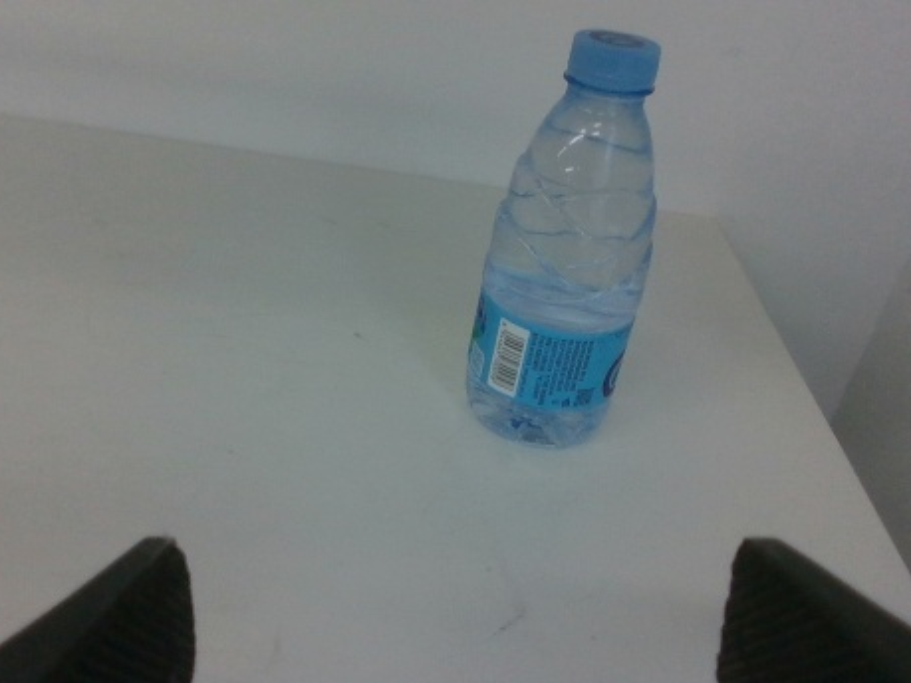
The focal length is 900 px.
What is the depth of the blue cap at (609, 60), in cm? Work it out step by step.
Physical span ≈ 3.0 cm
Opposite edges: (569, 54), (655, 69)
Span in the image = √((655 − 569)² + (69 − 54)²) = 87 px
Distance = focal length × physical span ÷ span in the image = 900 × 3.0 ÷ 87 = 31.0 cm
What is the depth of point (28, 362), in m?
0.39
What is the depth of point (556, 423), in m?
0.38
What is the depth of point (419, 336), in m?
0.46
